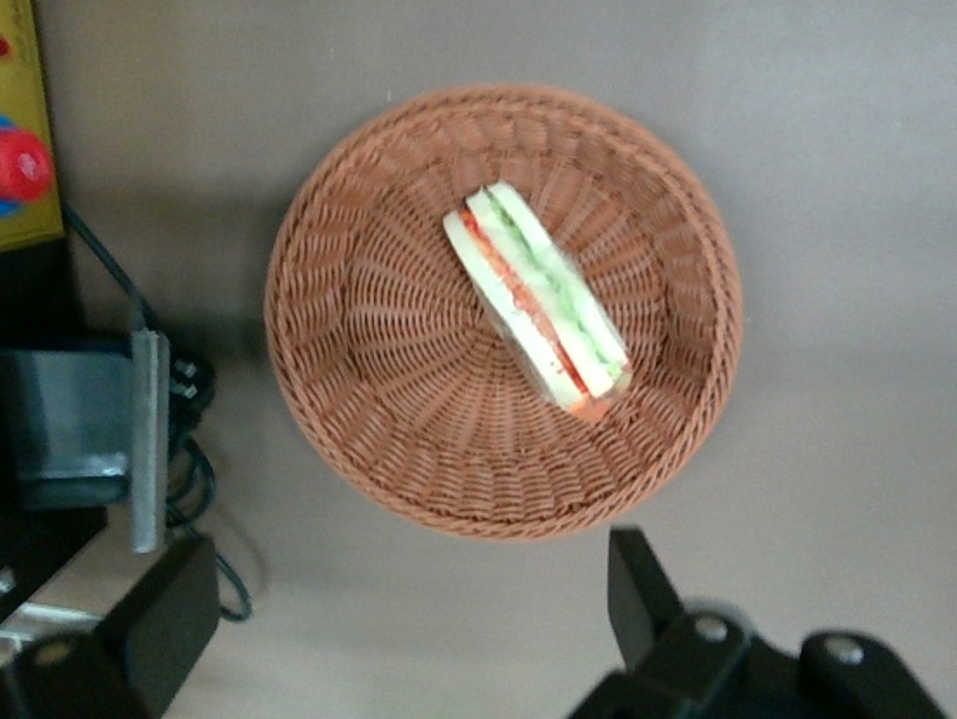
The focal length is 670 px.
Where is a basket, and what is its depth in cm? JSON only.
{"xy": [404, 385], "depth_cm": 47.2}
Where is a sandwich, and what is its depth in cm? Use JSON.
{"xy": [537, 298], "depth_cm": 36.6}
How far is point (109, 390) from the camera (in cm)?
42.3
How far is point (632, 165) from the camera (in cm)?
38.8
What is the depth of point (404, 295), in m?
0.45
